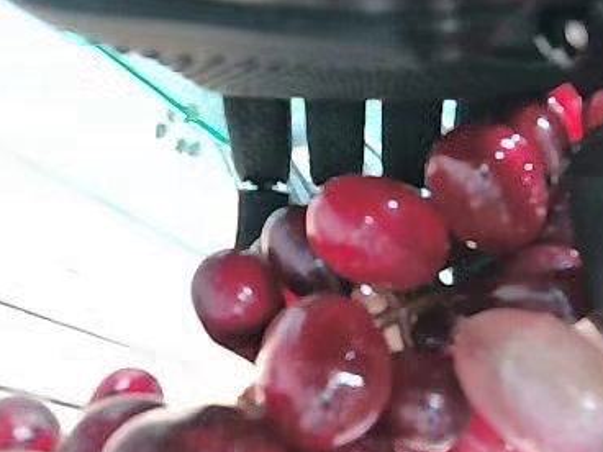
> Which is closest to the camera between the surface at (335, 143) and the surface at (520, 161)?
the surface at (520, 161)
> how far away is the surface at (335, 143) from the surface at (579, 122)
61 millimetres
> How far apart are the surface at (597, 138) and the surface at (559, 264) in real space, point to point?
32 millimetres
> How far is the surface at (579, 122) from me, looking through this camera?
96 millimetres
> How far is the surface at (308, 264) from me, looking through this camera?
110 millimetres
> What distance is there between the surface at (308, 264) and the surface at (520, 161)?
49 millimetres
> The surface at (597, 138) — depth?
65 millimetres
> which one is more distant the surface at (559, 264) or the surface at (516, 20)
the surface at (559, 264)
